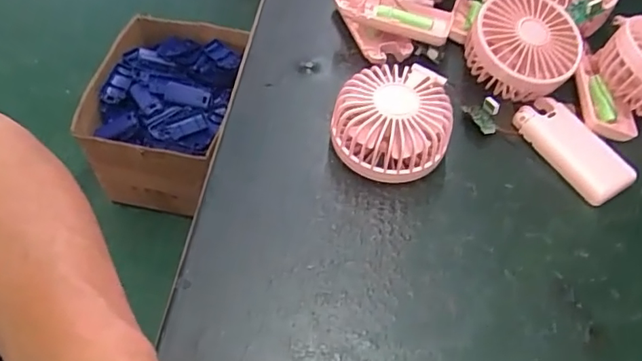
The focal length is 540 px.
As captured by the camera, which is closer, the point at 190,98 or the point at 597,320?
the point at 597,320

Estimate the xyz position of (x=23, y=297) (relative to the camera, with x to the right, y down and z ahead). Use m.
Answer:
(-0.146, 0.057, 0.264)

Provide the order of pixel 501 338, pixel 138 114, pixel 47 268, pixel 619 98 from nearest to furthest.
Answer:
pixel 47 268 < pixel 501 338 < pixel 619 98 < pixel 138 114

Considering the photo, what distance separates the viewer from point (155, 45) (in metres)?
1.171

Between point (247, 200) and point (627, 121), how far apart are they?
310mm

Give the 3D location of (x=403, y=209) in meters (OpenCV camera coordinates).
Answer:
(0.059, 0.021, 0.388)

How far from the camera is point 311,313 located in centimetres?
34.2

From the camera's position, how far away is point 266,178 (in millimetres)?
398

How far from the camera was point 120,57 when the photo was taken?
1.143m

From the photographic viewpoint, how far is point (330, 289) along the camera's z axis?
0.351m

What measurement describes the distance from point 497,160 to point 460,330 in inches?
5.76

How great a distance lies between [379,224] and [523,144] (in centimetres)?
14.3

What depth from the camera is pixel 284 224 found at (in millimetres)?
376

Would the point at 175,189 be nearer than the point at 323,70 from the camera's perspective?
No

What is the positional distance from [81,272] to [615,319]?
326 mm

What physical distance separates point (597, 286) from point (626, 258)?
0.036 m

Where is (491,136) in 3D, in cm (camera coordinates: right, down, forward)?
(13.7, -3.5, 43.4)

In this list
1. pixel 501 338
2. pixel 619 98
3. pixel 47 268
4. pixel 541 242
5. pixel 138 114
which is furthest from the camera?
pixel 138 114

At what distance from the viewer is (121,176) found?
3.561 ft

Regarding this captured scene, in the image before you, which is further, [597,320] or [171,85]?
[171,85]

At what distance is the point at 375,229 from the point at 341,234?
0.025 metres

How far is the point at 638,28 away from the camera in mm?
430

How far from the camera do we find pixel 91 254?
288mm
